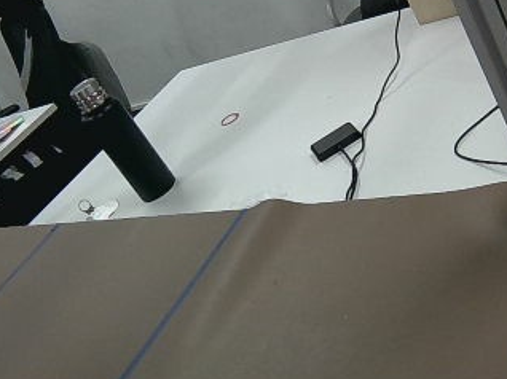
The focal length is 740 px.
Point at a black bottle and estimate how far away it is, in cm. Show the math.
Position in the image: (109, 120)
Edges: (76, 85), (165, 192)
Span in pixels = √((165 - 76)² + (192 - 85)²) = 139 px
True span ≈ 23.2 cm
Depth = focal length · true span / span in pixels = 740 · 23.2 / 139 = 123.5 cm
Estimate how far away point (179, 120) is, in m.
1.56
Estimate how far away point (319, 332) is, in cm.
62.6
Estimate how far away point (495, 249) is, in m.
0.60
